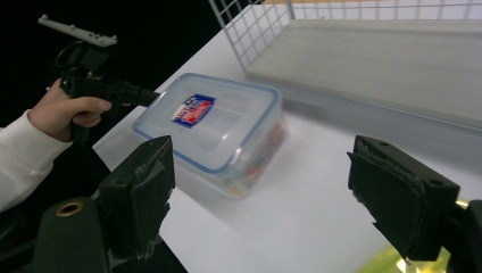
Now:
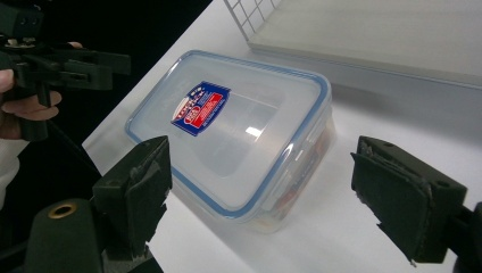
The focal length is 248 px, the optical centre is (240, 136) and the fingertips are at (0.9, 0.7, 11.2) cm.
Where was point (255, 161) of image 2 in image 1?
[229, 142]
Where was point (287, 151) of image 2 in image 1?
[250, 135]
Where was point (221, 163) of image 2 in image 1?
[207, 144]
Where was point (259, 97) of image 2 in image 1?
[234, 103]
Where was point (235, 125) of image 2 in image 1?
[217, 121]
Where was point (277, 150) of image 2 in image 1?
[244, 136]
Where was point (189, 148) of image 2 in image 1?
[185, 137]
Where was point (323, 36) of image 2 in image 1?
[300, 69]
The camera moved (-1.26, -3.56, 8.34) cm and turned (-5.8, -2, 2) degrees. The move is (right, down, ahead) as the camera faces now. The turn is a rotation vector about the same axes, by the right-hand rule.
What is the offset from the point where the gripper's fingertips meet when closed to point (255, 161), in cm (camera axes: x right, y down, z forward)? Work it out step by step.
Match in image 1: (229, 142)
Lens distortion: small
With the camera's turn undone = (229, 142) rotated by (5.8, 2, -2) degrees = (237, 117)
Shift in y = 117 − 161 = -44 px
Pixels from centre = 117 − 136 = -19 px
Depth = (focal length × move down − pixels from centre × move ahead) ÷ shift = (248 × (-3.56) − (-19) × 8.34) ÷ (-44) = (-882.88 − (-158.46)) ÷ (-44) = -724.42 ÷ (-44) = 16.5 cm
Right of the camera = (x − centre x) × depth ÷ focal length = (255 − 240) × 16.5 ÷ 248 = 1.0 cm
Down from the camera = (y − centre y) × depth ÷ focal length = (161 − 136) × 16.5 ÷ 248 = 1.7 cm
Offset = (right, down, depth) − fingertips = (1.0, 1.7, 16.5) − (0.9, 0.7, 11.2) = (0.1, 1.0, 5.3) cm
If I closed now, would that point be between the fingertips? no
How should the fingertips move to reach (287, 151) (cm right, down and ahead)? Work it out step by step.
Match in image 1: (250, 135)
Lens distortion: small
With the camera's turn undone = (250, 135) rotated by (5.8, 2, -2) degrees = (258, 109)
Shift in y = 109 − 151 = -42 px
Pixels from centre = 109 − 136 = -27 px
Depth = (focal length × move down − pixels from centre × move ahead) ÷ shift = (248 × (-3.56) − (-27) × 8.34) ÷ (-42) = (-882.88 − (-225.18)) ÷ (-42) = -657.7 ÷ (-42) = 15.7 cm
Right of the camera = (x − centre x) × depth ÷ focal length = (287 − 240) × 15.7 ÷ 248 = 3.0 cm
Down from the camera = (y − centre y) × depth ÷ focal length = (151 − 136) × 15.7 ÷ 248 = 0.9 cm
Offset = (right, down, depth) − fingertips = (3.0, 0.9, 15.7) − (0.9, 0.7, 11.2) = (2.1, 0.2, 4.5) cm
If I closed now, would that point be between the fingertips? no
